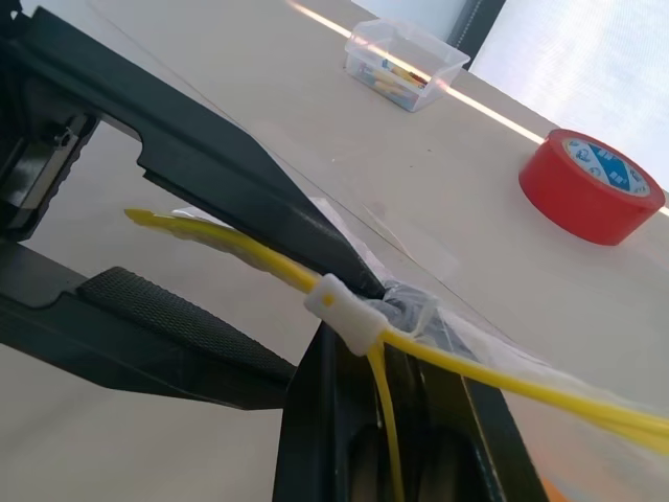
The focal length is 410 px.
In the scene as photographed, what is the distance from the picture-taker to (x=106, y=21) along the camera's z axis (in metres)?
0.348

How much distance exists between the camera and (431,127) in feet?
1.344

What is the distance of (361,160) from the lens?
325 mm

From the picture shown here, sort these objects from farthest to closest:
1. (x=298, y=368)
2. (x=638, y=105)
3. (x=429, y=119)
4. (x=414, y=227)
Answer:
1. (x=638, y=105)
2. (x=429, y=119)
3. (x=414, y=227)
4. (x=298, y=368)

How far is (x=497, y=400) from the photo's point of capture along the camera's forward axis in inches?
2.43

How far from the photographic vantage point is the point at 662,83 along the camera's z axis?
0.591 m

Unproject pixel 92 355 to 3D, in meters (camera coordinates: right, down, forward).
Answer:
(-0.044, 0.019, 0.078)

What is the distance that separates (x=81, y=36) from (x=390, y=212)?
0.781 feet

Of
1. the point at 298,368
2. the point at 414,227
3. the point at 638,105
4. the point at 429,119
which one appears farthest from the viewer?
the point at 638,105

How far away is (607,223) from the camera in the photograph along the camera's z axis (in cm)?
34.5

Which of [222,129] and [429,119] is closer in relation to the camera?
[222,129]

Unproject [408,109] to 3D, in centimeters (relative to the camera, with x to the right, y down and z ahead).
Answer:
(8.1, -14.4, 41.4)

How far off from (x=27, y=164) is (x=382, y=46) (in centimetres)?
43.8

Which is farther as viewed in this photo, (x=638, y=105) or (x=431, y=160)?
(x=638, y=105)

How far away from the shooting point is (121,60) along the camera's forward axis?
0.071m

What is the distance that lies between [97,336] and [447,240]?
25.2 centimetres

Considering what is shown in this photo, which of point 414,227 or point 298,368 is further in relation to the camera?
point 414,227

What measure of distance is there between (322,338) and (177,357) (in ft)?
0.097

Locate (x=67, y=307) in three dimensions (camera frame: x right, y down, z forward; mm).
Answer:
(-48, 10, 76)

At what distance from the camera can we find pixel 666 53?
0.579 m

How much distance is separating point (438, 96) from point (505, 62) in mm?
375

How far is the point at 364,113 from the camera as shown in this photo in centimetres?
38.1

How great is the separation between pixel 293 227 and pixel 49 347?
0.168 ft
